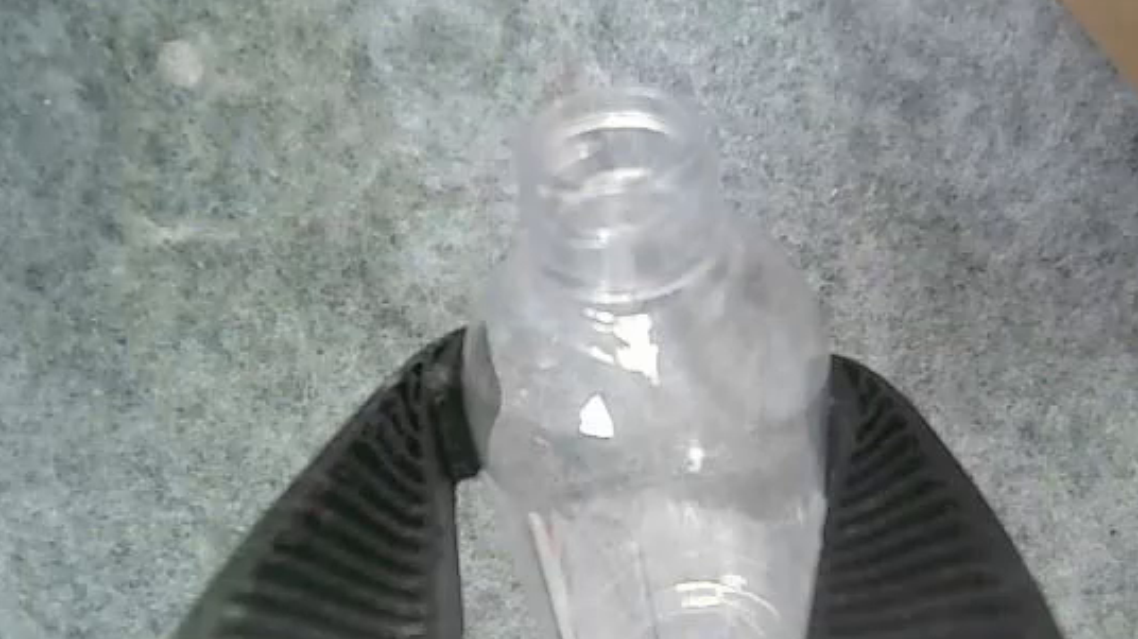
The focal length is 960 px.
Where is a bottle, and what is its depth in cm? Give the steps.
Pixel: (648, 361)
Opposite edges: (470, 408), (822, 408)
Apparent span = 822 − 470 = 352 px
True span ≈ 4.6 cm
Distance from the camera = focal length × true span / apparent span = 960 × 4.6 / 352 = 12.5 cm
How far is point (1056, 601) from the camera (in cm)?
19.6
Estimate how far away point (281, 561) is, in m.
0.090
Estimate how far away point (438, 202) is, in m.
0.172
